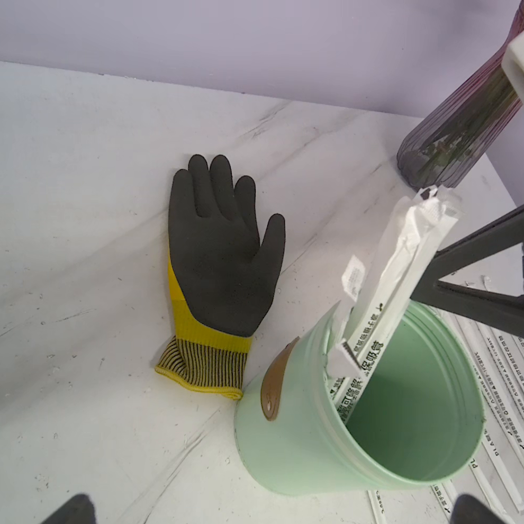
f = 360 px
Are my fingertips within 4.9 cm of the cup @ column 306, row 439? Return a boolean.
False
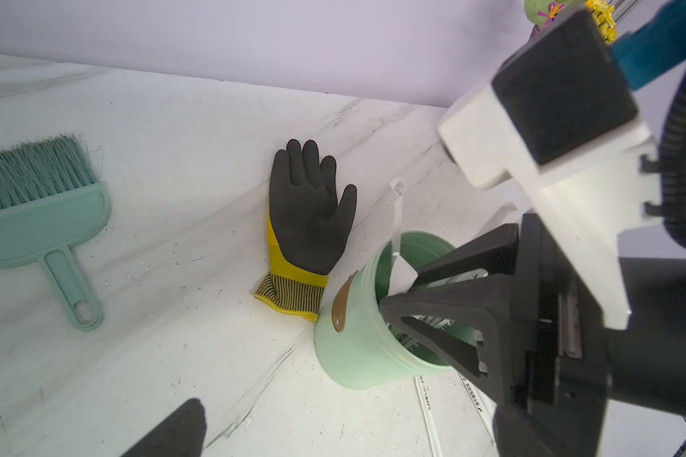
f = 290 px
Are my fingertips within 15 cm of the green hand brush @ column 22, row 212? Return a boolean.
False
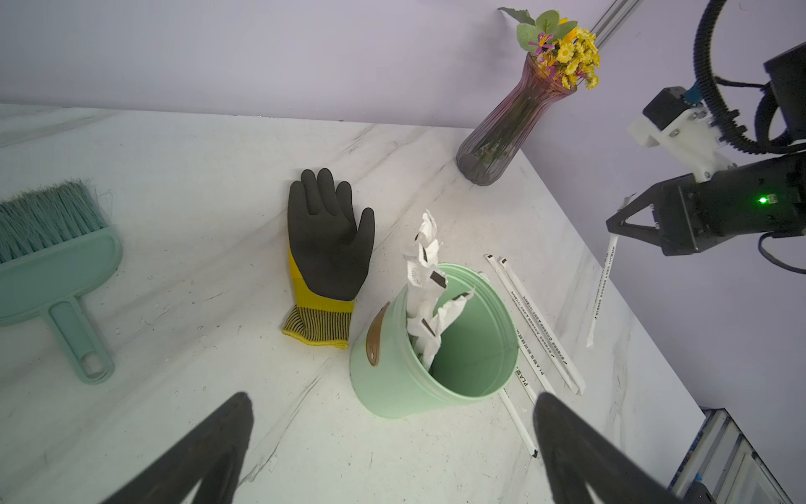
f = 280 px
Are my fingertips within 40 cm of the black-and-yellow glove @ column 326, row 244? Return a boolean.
True
